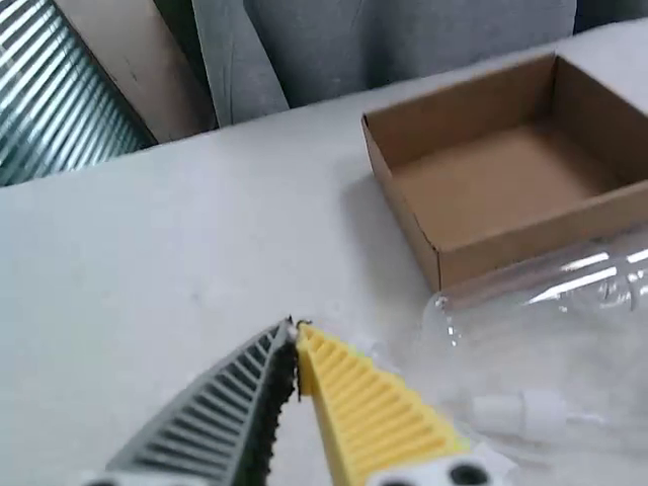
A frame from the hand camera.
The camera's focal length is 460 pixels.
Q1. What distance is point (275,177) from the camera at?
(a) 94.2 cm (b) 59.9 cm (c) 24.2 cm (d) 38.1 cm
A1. d

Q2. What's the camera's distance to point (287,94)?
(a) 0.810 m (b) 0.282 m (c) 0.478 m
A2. c

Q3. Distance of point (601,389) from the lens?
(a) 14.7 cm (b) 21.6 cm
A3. b

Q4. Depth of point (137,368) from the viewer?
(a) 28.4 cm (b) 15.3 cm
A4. a

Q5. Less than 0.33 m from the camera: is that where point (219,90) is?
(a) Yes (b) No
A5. b

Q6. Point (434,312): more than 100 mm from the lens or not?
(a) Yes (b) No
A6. a

